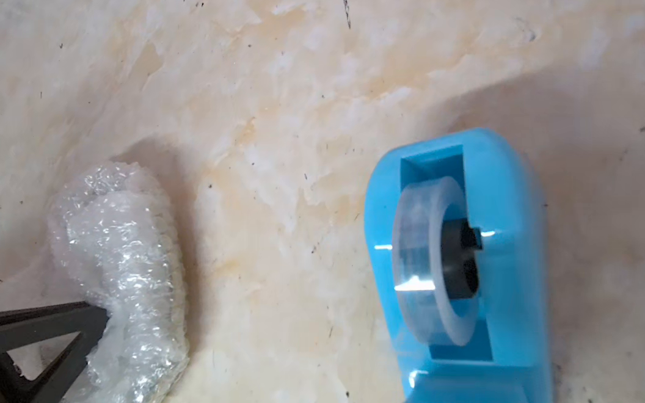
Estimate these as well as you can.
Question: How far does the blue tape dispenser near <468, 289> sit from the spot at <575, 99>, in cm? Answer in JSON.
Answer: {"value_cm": 8.8}

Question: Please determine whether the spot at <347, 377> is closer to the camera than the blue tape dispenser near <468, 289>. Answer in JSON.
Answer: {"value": false}

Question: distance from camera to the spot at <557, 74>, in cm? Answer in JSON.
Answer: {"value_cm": 16.0}

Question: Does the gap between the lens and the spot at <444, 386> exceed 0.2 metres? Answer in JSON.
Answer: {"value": false}

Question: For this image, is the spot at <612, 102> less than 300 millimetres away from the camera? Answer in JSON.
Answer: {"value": true}

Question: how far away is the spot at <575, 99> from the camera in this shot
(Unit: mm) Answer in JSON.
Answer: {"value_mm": 155}

